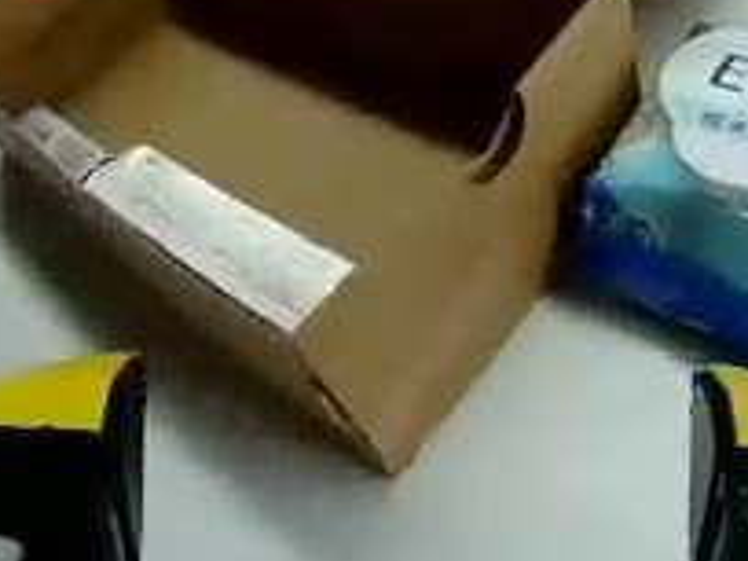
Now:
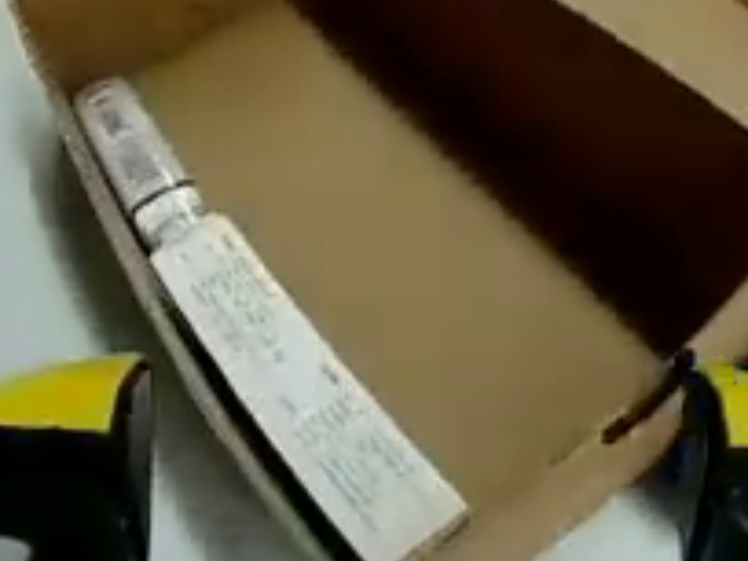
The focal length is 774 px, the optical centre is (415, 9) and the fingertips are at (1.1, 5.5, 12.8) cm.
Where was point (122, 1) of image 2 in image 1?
[31, 40]
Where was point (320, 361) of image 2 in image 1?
[240, 215]
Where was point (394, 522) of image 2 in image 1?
[309, 300]
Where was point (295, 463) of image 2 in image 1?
[227, 286]
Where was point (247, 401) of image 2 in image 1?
[182, 256]
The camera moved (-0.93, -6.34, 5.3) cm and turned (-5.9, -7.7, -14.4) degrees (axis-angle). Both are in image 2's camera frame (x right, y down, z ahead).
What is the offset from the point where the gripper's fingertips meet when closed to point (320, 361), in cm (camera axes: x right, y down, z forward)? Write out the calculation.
In image 1: (240, 215)
Lens distortion: too large to triangulate
Depth ≈ 18.3 cm
Right of the camera ≈ -2.4 cm
Down from the camera ≈ 9.0 cm
From the fingertips = (right, down, depth) - fingertips = (-2.4, 9.0, 18.3) - (1.1, 5.5, 12.8) = (-3.5, 3.5, 5.5) cm
Would the fingertips close on that exact spot? no
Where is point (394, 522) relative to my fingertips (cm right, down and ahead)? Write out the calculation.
In image 1: (309, 300)
Lens distortion: too large to triangulate
Depth ≈ 14.7 cm
Right of the camera ≈ -0.5 cm
Down from the camera ≈ 11.6 cm
From the fingertips = (right, down, depth) - fingertips = (-0.5, 11.6, 14.7) - (1.1, 5.5, 12.8) = (-1.6, 6.1, 1.9) cm
Would the fingertips close on that exact spot? no
